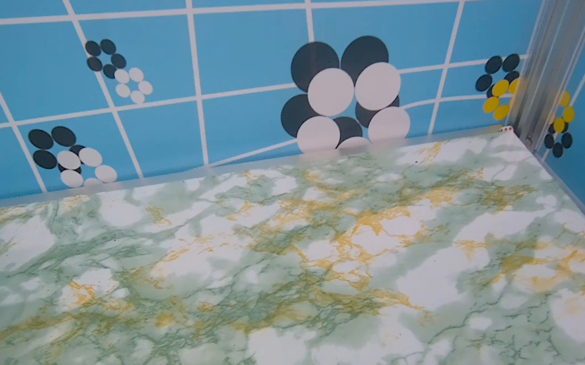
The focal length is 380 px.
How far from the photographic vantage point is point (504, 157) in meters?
0.423

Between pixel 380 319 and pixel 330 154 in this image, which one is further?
pixel 330 154

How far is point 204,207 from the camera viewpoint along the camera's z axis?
1.343 feet

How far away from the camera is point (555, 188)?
0.382 m

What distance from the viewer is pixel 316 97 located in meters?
0.456

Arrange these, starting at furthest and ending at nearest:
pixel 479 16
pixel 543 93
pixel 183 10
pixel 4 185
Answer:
pixel 4 185, pixel 543 93, pixel 479 16, pixel 183 10

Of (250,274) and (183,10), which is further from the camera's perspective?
(183,10)

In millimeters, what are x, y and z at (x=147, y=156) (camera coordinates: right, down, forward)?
(-177, -28, 479)

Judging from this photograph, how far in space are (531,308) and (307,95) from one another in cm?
30.2

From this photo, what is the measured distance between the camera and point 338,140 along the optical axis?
0.491 meters

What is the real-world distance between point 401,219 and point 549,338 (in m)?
0.151

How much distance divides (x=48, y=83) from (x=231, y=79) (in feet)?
0.626

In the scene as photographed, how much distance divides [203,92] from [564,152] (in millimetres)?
428

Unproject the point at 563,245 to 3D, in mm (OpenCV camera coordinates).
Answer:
(242, 54, 330)

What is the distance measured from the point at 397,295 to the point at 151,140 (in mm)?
330

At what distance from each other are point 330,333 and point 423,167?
0.709ft

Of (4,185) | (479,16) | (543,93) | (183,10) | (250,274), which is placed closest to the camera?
(250,274)

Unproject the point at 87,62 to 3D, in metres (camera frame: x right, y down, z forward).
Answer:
(-0.210, -0.113, 0.412)

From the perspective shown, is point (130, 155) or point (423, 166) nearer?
point (423, 166)

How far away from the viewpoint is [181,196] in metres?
0.425

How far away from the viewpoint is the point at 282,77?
440 mm

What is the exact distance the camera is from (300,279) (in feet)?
1.083

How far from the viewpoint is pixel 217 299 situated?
0.324m
